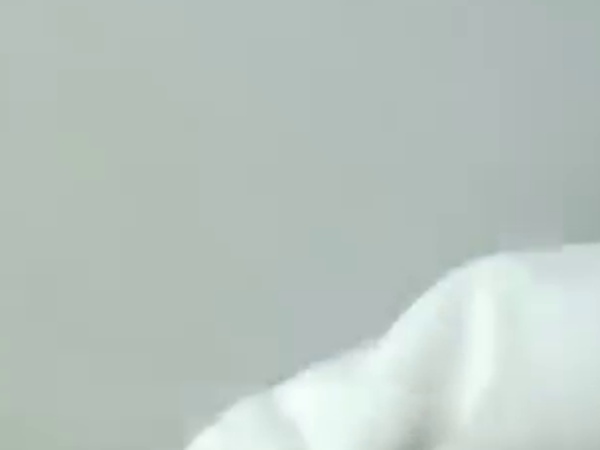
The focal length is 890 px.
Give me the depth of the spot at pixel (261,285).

59.0 centimeters

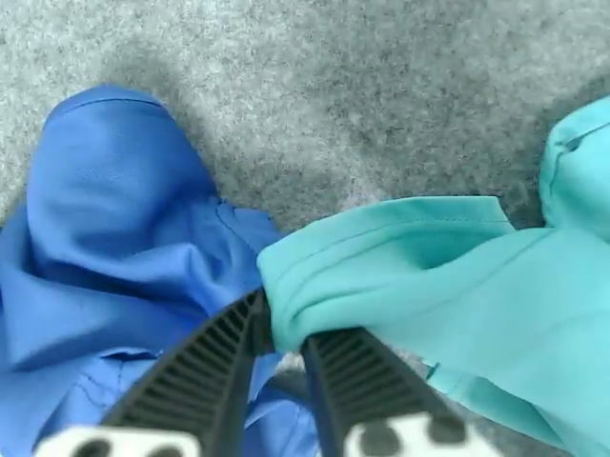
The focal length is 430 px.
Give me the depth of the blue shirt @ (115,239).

15.6 centimeters

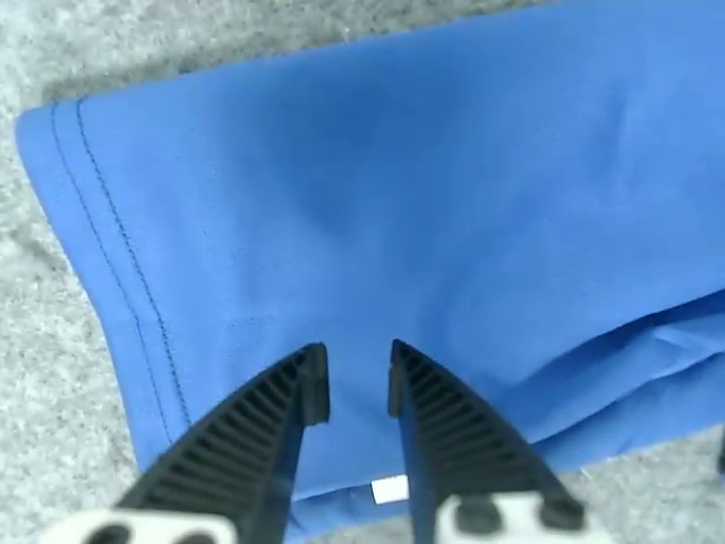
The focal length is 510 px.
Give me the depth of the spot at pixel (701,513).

19.2 centimeters

